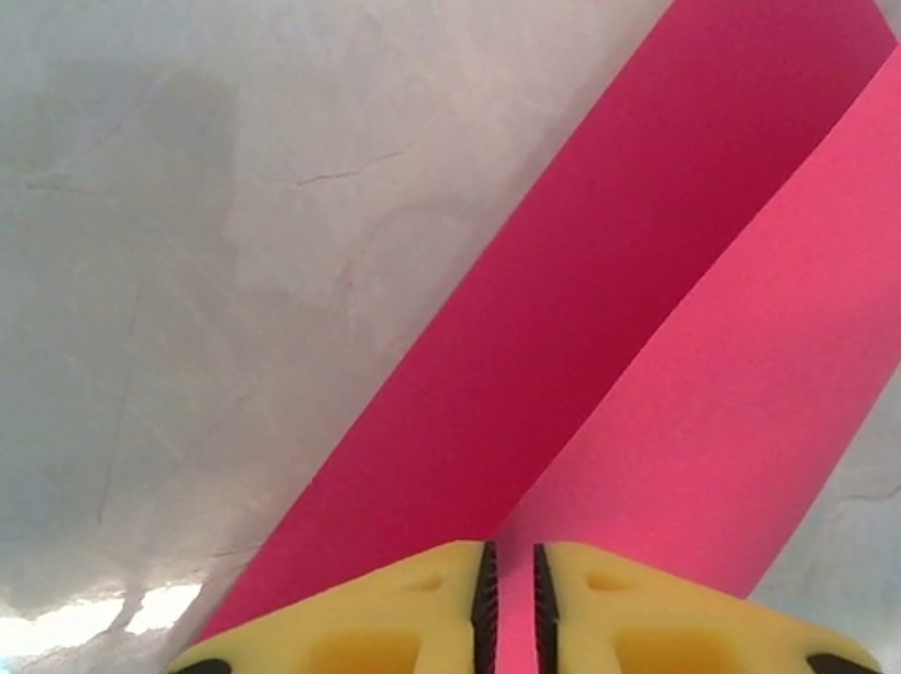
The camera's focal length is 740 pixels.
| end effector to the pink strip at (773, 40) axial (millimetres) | 80 |
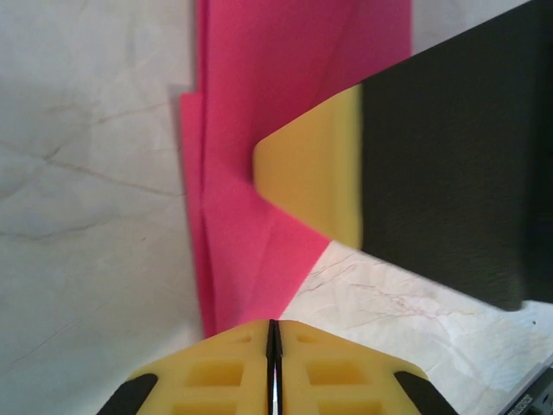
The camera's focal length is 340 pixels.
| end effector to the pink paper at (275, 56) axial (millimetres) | 42 |
